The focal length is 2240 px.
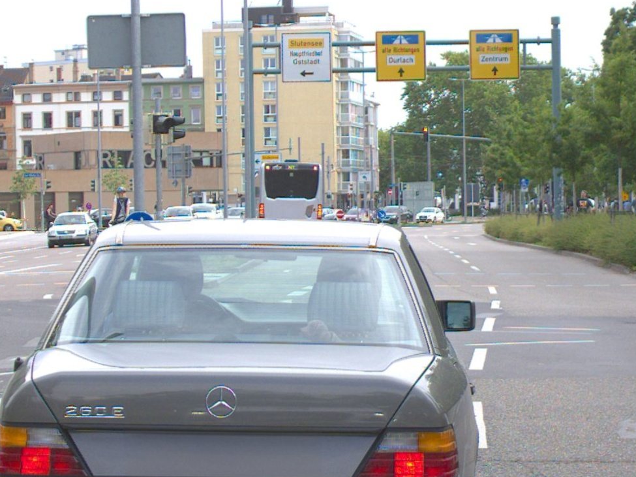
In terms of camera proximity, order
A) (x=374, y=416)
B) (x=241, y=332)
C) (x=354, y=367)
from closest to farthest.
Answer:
(x=374, y=416) → (x=354, y=367) → (x=241, y=332)

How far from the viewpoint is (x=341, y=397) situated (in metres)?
6.77

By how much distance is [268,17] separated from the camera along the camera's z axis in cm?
7226

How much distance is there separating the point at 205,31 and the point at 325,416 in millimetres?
33051

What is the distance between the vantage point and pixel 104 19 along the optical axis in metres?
39.6

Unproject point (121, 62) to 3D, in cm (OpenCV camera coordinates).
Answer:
(-351, -311, 3967)

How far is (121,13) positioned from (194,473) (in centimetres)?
3319

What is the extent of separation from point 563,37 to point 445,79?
4.43 meters

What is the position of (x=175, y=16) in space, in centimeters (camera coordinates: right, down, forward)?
(-252, -391, 3961)

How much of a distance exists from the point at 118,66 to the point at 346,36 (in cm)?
3818

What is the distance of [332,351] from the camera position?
730 centimetres

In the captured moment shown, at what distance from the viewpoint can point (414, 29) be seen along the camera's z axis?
7751cm

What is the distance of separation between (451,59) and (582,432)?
63.1 meters

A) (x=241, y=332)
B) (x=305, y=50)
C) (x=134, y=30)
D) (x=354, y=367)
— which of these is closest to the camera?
(x=354, y=367)

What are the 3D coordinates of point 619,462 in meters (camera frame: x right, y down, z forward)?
(1.76, 1.31, 13.14)

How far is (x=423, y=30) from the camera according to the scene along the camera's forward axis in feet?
254

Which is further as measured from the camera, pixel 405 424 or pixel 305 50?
pixel 305 50

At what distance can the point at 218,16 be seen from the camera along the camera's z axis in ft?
131

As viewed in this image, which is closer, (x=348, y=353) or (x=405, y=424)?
(x=405, y=424)

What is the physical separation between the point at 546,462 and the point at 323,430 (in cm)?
658

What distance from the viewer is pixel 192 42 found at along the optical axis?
130 ft

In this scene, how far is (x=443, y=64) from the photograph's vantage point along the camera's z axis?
254 ft

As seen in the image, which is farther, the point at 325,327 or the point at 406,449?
the point at 325,327
